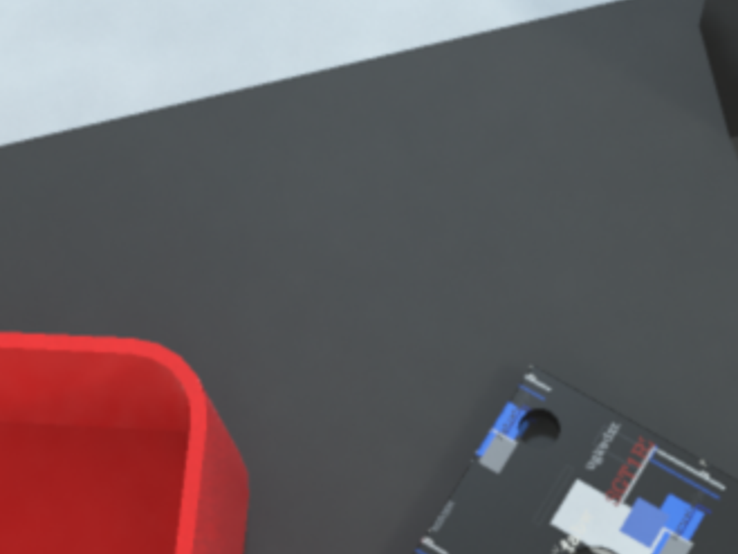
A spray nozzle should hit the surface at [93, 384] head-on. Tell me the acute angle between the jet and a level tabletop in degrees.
0
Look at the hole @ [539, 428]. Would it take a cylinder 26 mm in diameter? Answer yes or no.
no
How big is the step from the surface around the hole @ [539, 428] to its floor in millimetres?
9
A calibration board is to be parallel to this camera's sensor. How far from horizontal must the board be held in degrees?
23
